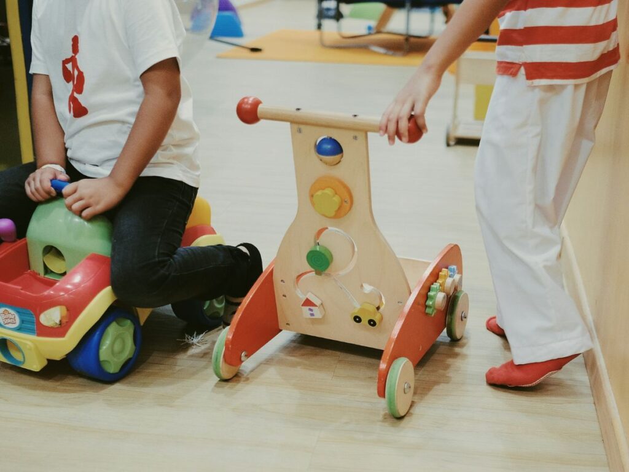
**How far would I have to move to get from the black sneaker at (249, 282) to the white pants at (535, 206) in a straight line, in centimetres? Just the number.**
53.2

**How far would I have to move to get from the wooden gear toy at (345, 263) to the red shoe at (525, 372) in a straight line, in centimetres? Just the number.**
31.9

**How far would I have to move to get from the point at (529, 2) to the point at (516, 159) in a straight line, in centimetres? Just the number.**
22.2

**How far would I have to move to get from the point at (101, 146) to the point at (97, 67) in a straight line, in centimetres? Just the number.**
12.6

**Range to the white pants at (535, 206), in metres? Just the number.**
1.727

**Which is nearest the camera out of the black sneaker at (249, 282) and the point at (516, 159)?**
point at (516, 159)

